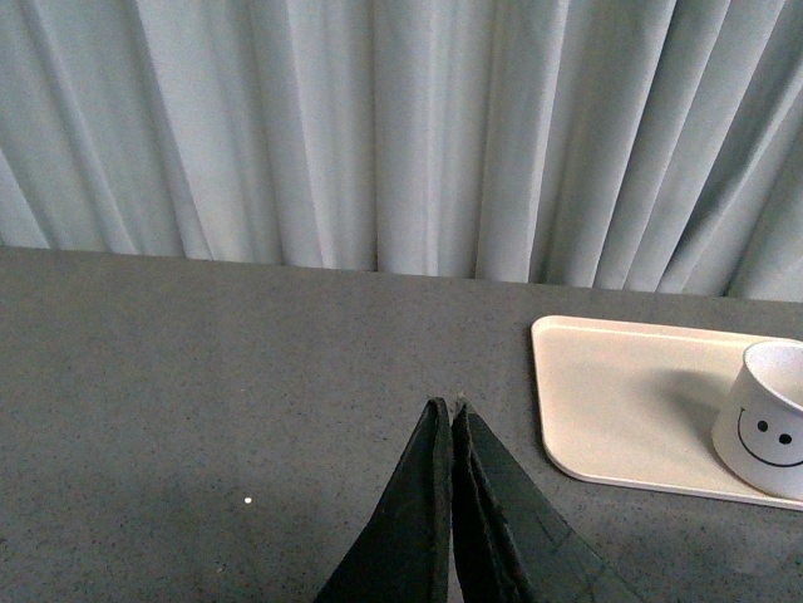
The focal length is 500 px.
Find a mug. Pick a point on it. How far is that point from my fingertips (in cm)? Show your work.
Where the fingertips would meet: at (444, 414), depth ≈ 10.2 cm
Mug: at (757, 432), depth ≈ 36.5 cm
Ahead = object depth - fingertip depth = 36.5 - 10.2 = 26.3 cm
Right of the fingertips ≈ 25.3 cm
Down from the fingertips ≈ 7.0 cm
Total distance = sqrt(ahead^2 + right^2 + down^2) = sqrt(26.3^2 + 25.3^2 + 7.0^2) = 37.2 cm
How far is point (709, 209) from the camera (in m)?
0.59
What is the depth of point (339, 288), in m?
0.66
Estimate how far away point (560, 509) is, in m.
0.36
